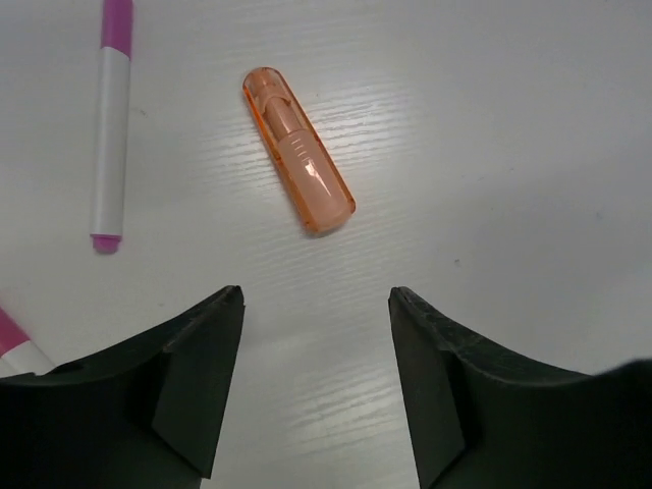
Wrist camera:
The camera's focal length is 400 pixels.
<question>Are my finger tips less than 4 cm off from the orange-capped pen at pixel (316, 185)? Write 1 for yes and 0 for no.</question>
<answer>0</answer>
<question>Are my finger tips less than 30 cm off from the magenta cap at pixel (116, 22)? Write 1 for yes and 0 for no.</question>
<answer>1</answer>
